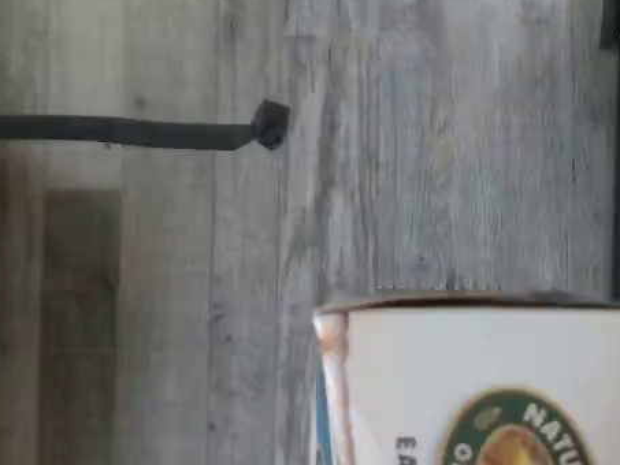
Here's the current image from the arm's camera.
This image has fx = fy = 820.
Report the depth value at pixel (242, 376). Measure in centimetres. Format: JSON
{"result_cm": 57.9}
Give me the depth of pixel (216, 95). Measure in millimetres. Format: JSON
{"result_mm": 593}
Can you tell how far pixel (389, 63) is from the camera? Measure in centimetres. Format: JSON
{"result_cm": 58.6}
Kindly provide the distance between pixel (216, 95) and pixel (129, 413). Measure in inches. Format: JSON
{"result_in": 9.2}
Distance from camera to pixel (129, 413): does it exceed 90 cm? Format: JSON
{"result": false}
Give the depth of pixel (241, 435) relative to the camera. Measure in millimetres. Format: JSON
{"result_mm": 577}
